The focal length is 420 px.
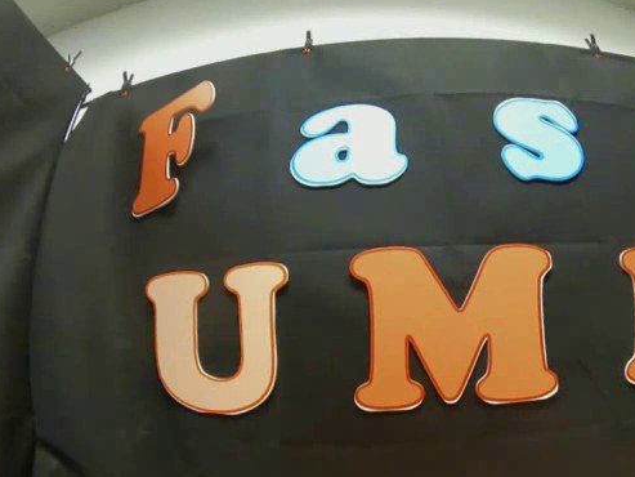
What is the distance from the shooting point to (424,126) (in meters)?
0.868

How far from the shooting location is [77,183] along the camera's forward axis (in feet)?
3.149

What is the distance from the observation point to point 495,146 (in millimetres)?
814

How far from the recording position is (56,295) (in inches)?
33.56

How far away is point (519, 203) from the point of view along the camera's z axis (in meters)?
0.760

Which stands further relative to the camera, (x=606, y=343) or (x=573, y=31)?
(x=573, y=31)

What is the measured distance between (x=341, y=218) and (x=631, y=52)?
3.771ft

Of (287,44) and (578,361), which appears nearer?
(578,361)

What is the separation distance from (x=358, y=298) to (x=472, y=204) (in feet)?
1.018

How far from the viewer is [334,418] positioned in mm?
674

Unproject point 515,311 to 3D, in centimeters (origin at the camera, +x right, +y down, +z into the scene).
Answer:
(36.3, 14.3, 68.3)

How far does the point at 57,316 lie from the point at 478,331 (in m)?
0.934

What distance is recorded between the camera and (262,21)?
1.143 meters

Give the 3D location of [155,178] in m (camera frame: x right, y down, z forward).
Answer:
(-0.393, -0.177, 0.942)

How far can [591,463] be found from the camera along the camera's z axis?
0.562m

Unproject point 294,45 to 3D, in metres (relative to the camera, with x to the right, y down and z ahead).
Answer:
(-0.089, -0.635, 1.075)

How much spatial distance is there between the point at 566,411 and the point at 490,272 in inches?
13.69

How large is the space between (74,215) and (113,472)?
69.5 cm

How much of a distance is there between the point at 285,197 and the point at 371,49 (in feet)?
1.698

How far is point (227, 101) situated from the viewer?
0.984m
